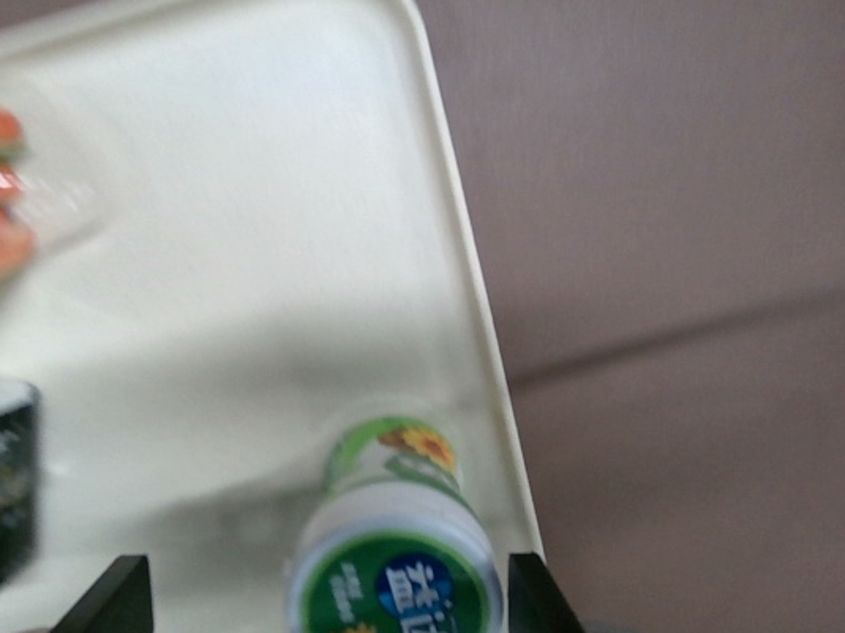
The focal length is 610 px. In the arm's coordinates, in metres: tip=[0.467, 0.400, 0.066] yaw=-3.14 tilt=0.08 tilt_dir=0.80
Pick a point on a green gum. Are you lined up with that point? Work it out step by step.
Green gum: at (395, 581)
Going straight down, the gripper lands at: (335, 560)
Offset right in the picture ≈ 0.015 m
Offset up in the picture ≈ 0.000 m
Picture right, in the arm's axes = (cos(yaw), sin(yaw)) = (cos(-3.14), sin(-3.14)) = (-1.000, -0.002)
Picture up, in the arm's axes = (-sin(yaw), cos(yaw)) = (0.002, -1.000)
Move = offset right × picture right + offset up × picture up = 0.015 × (-1.000, -0.002) + 0.000 × (0.002, -1.000) = (-0.015, 0.000) m
Target = tip + move = (0.467, 0.400) + (-0.015, 0.000) = (0.452, 0.400) m
Length of the move = √((-0.015)² + 0.000²) = 0.015 m
Lined up (within 0.02 m)? 0.015 < 0.02, so yes
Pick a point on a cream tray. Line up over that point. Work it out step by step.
Cream tray: at (258, 256)
Going straight down, the gripper lands at: (335, 560)
Offset right in the picture ≈ -0.034 m
Offset up in the picture ≈ 0.074 m
Picture right, in the arm's axes = (cos(yaw), sin(yaw)) = (cos(-3.14), sin(-3.14)) = (-1.000, -0.002)
Picture up, in the arm's axes = (-sin(yaw), cos(yaw)) = (0.002, -1.000)
Move = offset right × picture right + offset up × picture up = -0.034 × (-1.000, -0.002) + 0.074 × (0.002, -1.000) = (0.034, -0.074) m
Target = tip + move = (0.467, 0.400) + (0.034, -0.074) = (0.501, 0.326) m
Length of the move = √(0.034² + (-0.074)²) = 0.081 m
Lined up before the move (within 0.02 m)? 0.081 ≥ 0.02, so no
